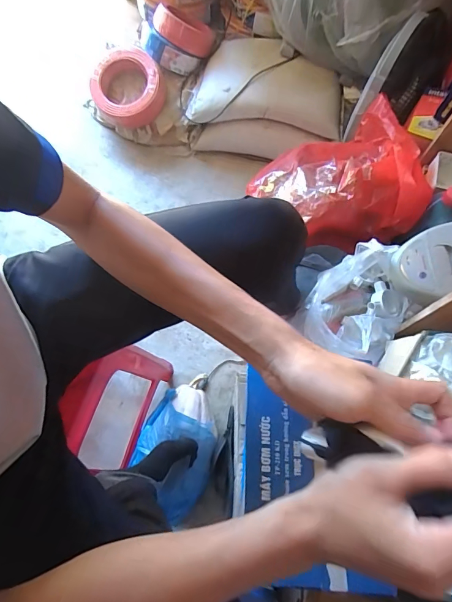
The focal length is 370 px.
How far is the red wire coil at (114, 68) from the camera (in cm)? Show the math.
Edges: (131, 46), (131, 128)
Physical span ≈ 29.7 cm
Span in the image = 128 - 46 = 82 px
Depth = focal length · physical span / span in the image = 370 · 29.7 / 82 = 134.0 cm
